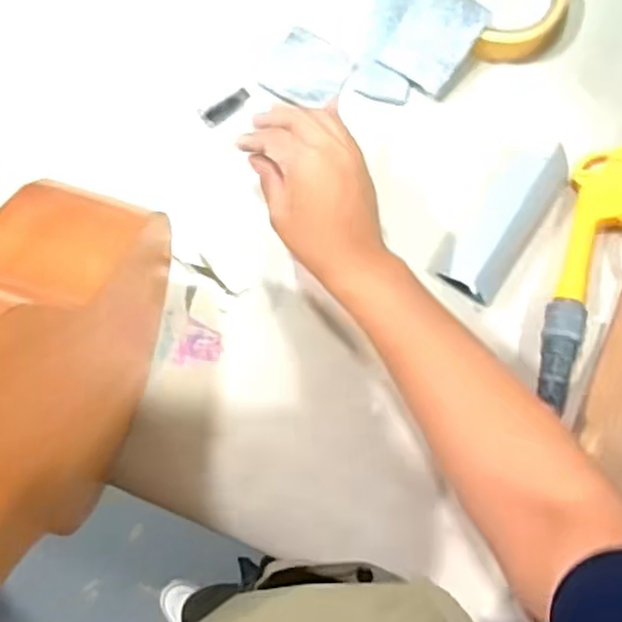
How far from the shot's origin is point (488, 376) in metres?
0.391

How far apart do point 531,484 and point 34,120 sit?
444mm

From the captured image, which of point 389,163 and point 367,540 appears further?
point 389,163

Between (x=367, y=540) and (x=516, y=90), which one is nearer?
(x=367, y=540)

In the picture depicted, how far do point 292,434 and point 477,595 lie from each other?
172 millimetres

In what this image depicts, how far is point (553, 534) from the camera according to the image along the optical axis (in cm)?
35.2

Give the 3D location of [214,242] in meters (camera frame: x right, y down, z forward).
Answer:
(-0.071, -0.049, 0.525)

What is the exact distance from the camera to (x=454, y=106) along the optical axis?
55.1cm

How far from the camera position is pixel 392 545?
488 millimetres

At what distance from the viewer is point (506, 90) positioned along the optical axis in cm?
55.3

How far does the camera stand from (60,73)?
55.6 cm

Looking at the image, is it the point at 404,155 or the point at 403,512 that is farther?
the point at 404,155

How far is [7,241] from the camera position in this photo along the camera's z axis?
357mm

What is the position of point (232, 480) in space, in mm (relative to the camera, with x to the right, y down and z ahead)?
(-55, 121, 487)

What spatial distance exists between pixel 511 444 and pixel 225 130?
0.319m

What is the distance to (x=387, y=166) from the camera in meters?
0.545

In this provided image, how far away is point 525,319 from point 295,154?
21.1 cm

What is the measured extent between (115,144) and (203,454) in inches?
9.59

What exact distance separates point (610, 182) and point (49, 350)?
41.1 cm

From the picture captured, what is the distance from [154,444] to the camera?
50.4 centimetres

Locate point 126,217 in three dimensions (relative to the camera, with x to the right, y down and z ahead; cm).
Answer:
(-10.3, -5.1, 40.1)
